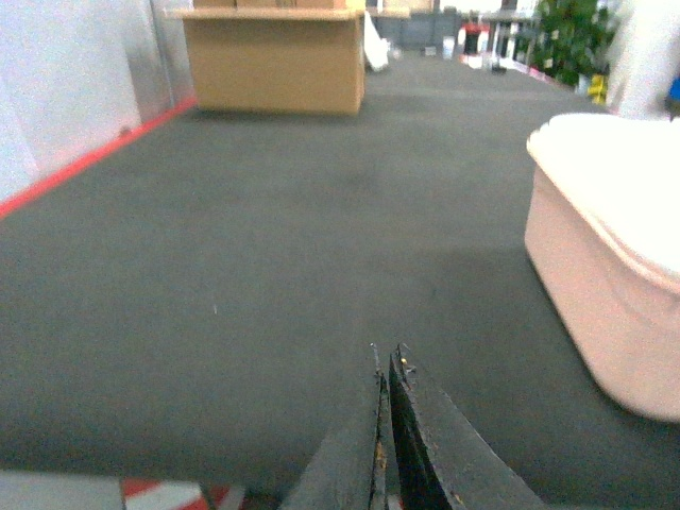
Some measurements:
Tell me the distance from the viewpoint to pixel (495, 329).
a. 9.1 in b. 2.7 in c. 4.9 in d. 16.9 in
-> d
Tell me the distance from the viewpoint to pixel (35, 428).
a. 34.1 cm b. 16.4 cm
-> a
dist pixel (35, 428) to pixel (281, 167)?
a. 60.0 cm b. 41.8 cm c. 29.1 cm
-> a
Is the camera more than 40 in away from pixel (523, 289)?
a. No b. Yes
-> a
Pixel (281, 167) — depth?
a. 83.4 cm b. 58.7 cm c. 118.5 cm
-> a
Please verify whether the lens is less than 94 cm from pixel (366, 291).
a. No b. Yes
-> b
